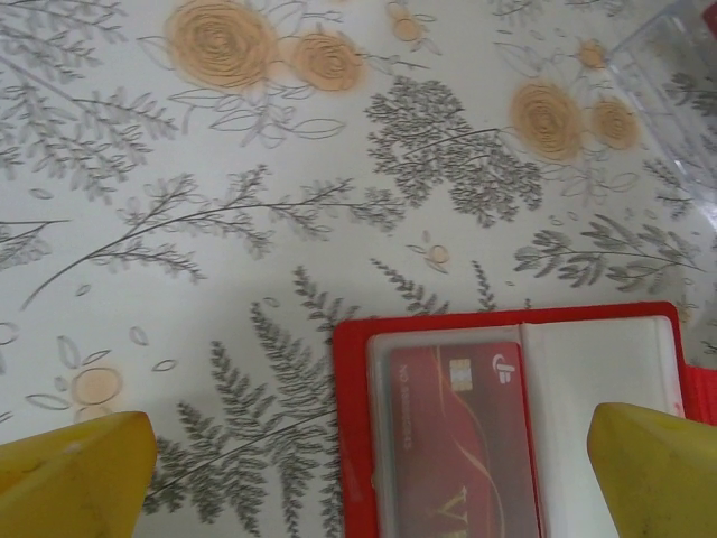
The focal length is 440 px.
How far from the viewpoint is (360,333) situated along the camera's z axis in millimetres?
156

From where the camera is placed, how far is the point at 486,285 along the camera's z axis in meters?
0.178

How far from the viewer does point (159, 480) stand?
13.1 cm

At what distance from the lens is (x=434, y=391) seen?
15.5cm

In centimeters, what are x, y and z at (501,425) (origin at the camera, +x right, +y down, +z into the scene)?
(5.1, 5.7, 15.9)

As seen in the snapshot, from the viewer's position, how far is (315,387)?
150 mm

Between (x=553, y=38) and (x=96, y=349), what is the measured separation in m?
0.243

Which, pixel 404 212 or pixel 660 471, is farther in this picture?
pixel 404 212

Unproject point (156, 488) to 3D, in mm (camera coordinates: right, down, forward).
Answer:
(-62, 66, 130)

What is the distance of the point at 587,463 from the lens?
16.7cm

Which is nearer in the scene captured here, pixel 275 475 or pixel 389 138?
pixel 275 475

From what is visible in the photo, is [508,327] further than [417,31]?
No

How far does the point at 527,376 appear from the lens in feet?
0.545

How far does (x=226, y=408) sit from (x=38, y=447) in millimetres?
68

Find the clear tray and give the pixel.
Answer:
[672, 90]

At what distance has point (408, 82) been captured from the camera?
0.187m

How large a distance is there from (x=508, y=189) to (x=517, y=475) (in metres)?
0.115

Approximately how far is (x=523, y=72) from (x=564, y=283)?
103mm
